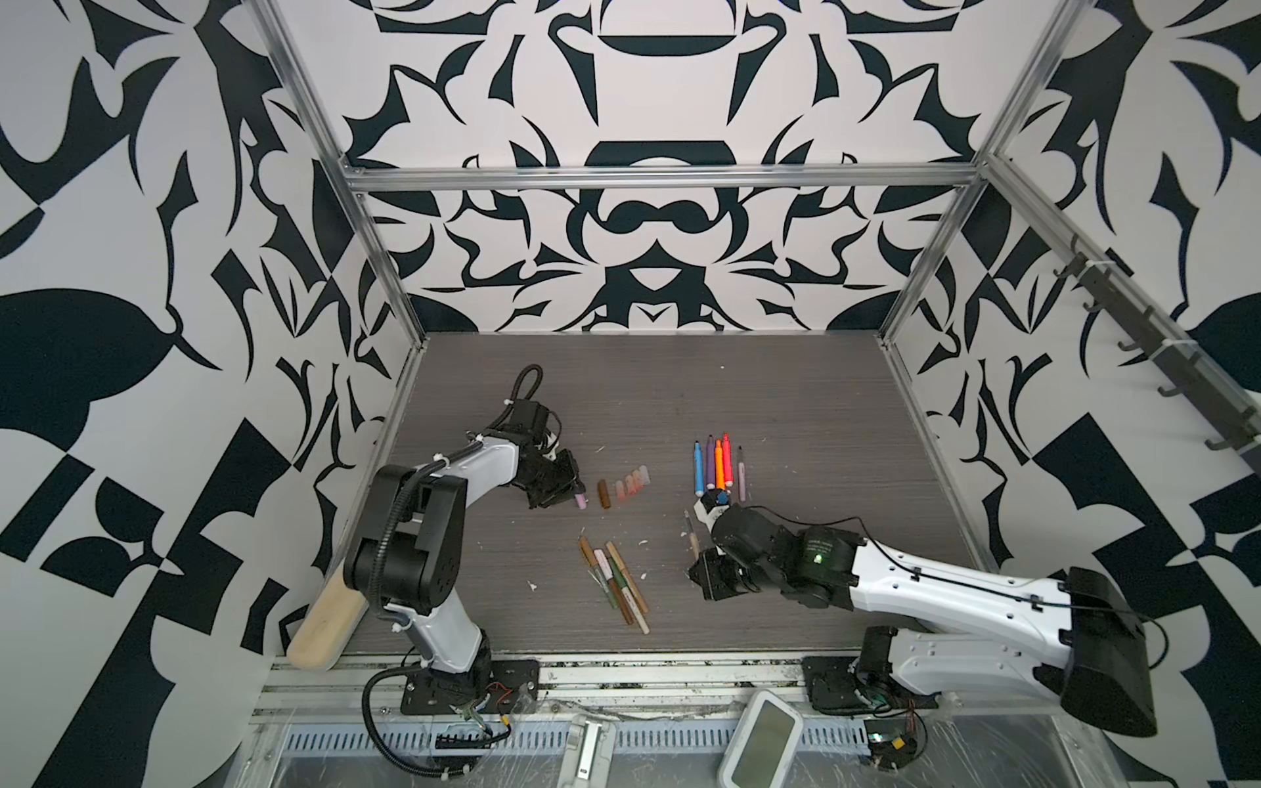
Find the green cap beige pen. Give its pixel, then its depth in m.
(630, 597), 0.830 m
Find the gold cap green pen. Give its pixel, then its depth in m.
(586, 550), 0.884 m
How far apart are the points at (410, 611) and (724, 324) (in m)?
0.970
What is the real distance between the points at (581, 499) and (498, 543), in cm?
16.8
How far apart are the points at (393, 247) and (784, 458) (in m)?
0.947
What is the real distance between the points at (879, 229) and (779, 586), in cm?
82.9
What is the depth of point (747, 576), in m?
0.644
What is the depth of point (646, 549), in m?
0.889
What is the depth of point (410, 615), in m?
0.517
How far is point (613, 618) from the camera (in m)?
0.817
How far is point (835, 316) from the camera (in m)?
1.246
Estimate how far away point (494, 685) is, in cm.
74.6
